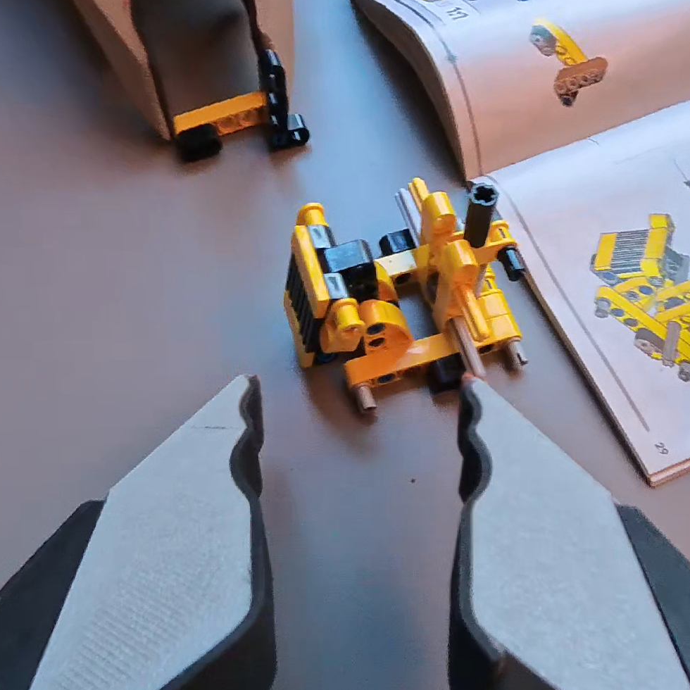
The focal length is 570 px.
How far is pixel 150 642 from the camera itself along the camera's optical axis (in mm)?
66

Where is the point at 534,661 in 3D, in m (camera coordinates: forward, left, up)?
(0.062, -0.023, -0.038)

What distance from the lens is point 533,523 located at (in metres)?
0.084

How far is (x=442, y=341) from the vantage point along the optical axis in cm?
17.2

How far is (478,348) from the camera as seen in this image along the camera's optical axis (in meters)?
0.172

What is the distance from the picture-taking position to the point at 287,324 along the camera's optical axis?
0.190 m

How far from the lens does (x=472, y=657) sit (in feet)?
0.216

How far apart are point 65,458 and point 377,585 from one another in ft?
0.336

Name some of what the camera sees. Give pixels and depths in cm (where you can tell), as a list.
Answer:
- booklet [638, 198]: 19.8 cm
- model [400, 289]

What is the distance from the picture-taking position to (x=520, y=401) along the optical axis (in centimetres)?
17.0

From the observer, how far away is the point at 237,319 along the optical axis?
0.192m

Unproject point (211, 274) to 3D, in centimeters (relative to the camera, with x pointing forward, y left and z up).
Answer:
(20.3, 4.5, 2.1)
